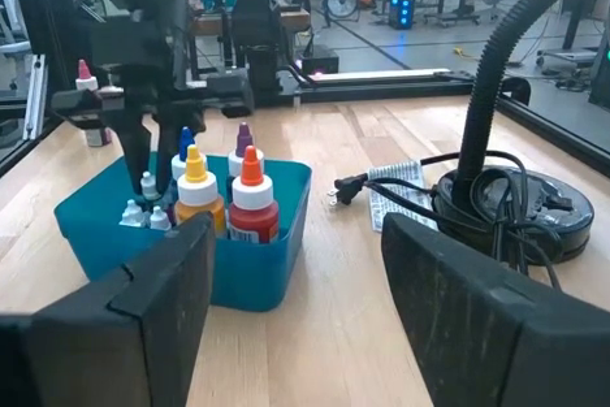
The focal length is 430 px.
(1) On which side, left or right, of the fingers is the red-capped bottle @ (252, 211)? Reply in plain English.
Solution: With the gripper as reference, the red-capped bottle @ (252, 211) sits to the left.
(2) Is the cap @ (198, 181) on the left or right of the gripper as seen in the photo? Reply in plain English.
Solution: The side of the gripper that the cap @ (198, 181) is on is the left.
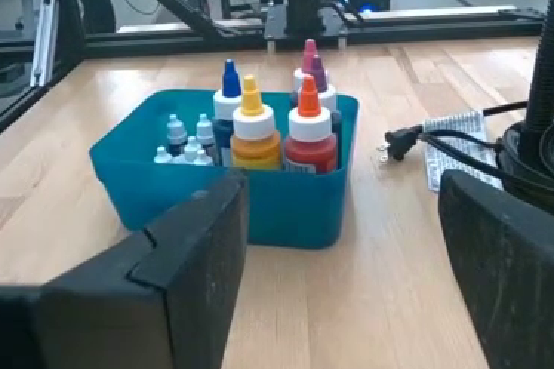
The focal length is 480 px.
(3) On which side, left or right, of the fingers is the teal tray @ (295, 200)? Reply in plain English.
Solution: With the gripper as reference, the teal tray sits to the left.
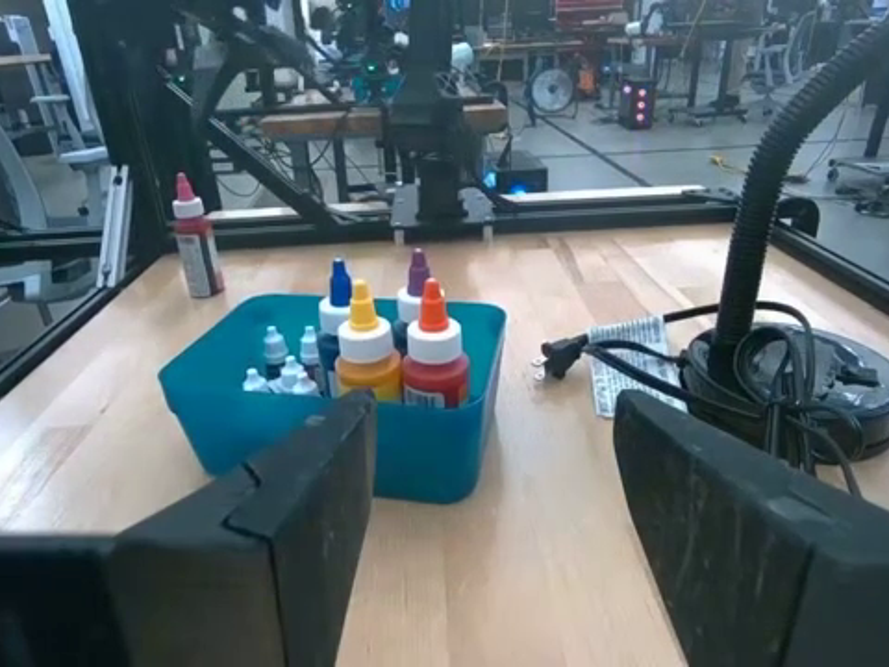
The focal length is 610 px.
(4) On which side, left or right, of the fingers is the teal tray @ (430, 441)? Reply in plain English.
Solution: With the gripper as reference, the teal tray sits to the left.
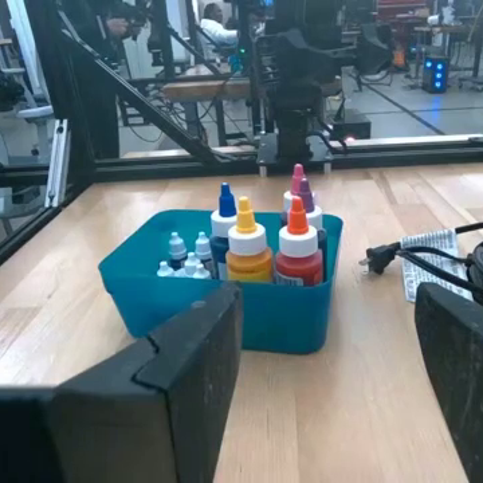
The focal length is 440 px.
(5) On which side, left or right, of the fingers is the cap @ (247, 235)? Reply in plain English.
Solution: With the gripper as reference, the cap @ (247, 235) sits to the left.
